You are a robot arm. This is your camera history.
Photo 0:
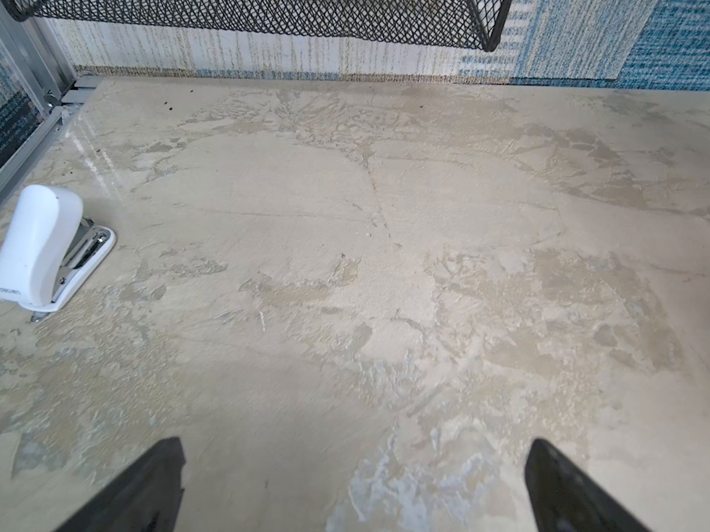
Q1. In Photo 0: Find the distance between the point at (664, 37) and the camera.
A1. 39.5 centimetres.

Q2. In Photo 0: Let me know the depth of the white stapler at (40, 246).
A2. 17.8 centimetres.

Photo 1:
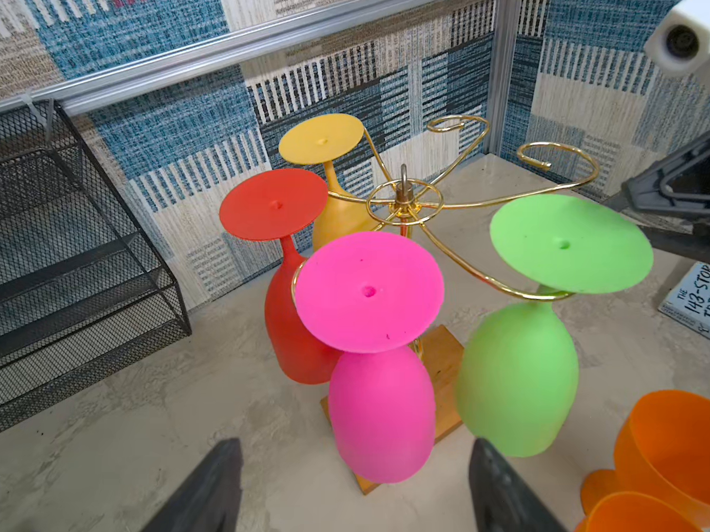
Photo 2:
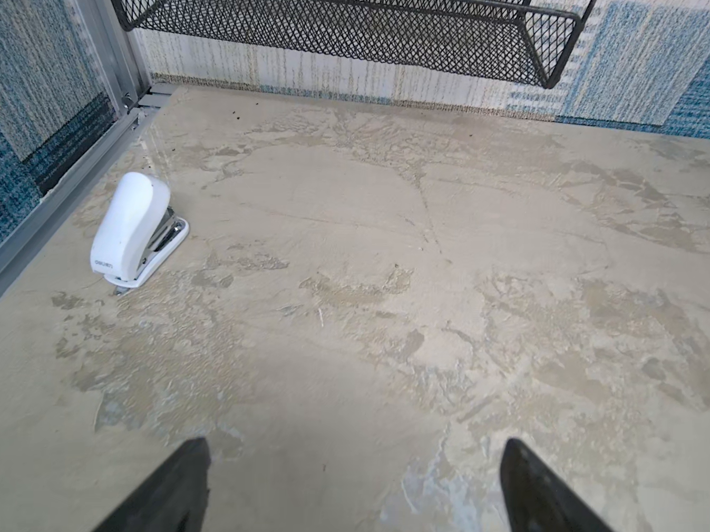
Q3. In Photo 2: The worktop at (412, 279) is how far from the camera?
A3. 23.5 centimetres.

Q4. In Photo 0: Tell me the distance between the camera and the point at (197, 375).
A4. 18.0 centimetres.

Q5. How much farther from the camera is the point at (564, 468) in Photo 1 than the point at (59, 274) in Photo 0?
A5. 22.4 centimetres.

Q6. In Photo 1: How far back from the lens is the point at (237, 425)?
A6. 50.7 centimetres.

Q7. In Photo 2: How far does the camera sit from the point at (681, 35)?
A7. 36.9 centimetres.

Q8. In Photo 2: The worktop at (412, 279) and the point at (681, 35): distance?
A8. 40.7 centimetres.

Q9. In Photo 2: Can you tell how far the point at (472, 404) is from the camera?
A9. 18.7 centimetres.

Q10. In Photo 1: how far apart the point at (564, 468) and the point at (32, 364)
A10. 75.5 centimetres.

